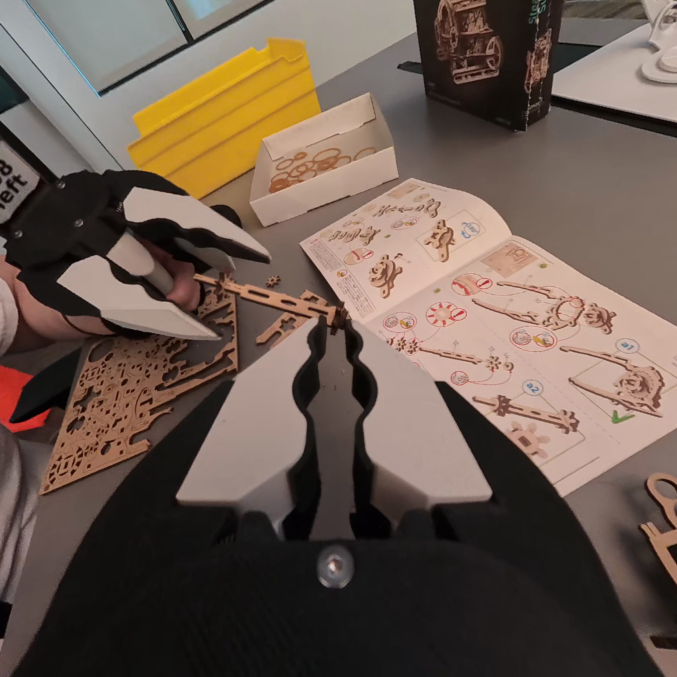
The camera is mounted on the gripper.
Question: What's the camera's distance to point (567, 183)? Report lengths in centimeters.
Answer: Approx. 26.3 cm

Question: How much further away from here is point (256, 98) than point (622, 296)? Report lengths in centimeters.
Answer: Approx. 26.1 cm

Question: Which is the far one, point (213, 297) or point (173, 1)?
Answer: Point (173, 1)

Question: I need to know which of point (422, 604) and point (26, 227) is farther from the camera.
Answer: Point (26, 227)

